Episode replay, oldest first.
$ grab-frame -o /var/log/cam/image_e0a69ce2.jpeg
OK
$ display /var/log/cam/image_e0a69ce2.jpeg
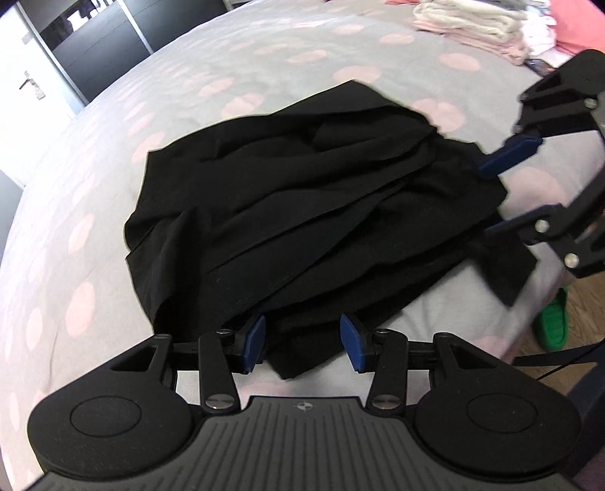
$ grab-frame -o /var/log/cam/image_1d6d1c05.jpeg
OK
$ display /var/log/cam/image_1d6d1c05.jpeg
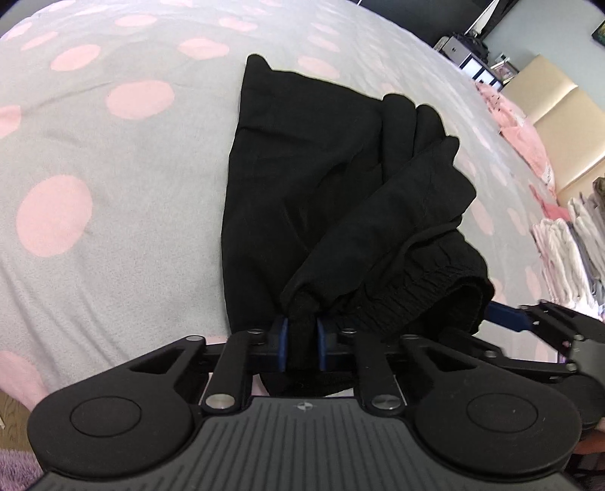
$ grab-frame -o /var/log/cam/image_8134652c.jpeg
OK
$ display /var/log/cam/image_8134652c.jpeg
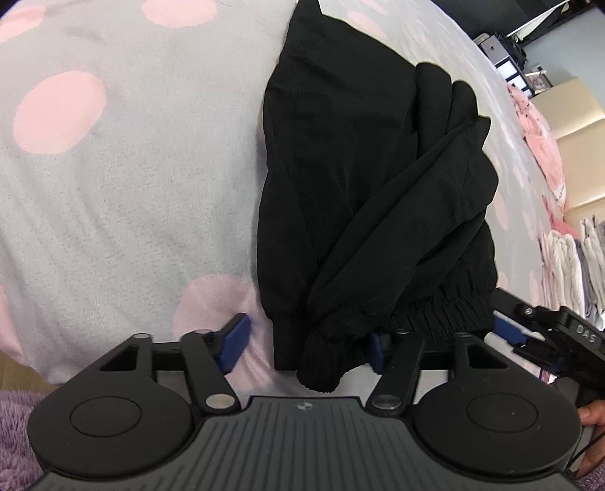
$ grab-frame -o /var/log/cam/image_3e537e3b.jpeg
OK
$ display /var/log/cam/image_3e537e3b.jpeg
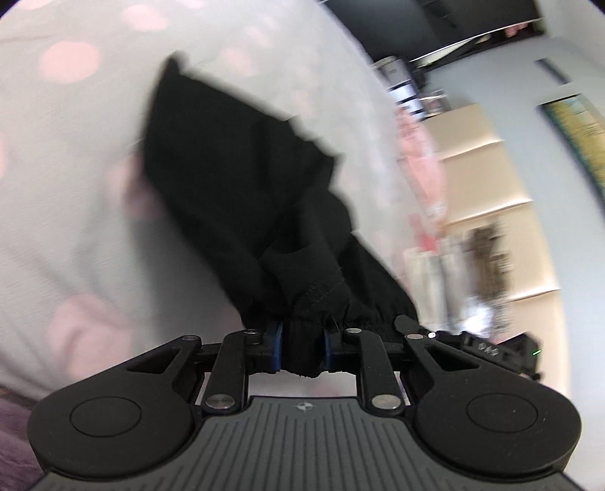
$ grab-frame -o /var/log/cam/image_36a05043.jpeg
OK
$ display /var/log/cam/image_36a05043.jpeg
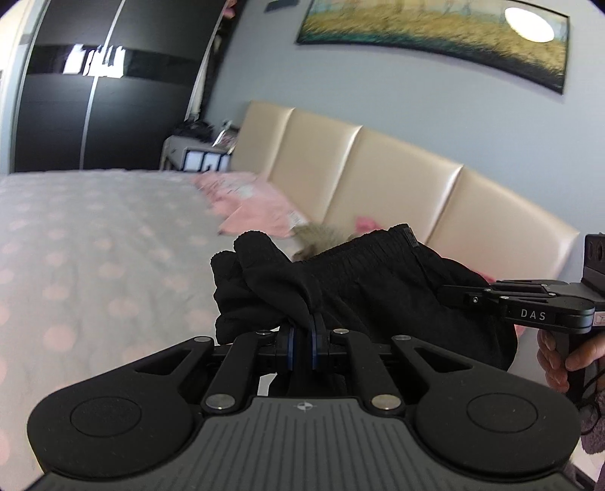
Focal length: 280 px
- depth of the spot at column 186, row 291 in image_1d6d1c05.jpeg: 18 cm.
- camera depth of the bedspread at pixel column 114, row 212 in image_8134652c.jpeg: 13 cm.
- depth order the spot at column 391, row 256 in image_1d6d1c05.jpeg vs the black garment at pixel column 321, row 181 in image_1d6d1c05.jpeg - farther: The black garment at pixel column 321, row 181 in image_1d6d1c05.jpeg.
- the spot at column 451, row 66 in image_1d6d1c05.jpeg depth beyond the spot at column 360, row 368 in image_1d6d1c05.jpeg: 102 cm.
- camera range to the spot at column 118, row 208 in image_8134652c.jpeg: 13 cm.
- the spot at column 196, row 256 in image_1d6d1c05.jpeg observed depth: 20 cm.
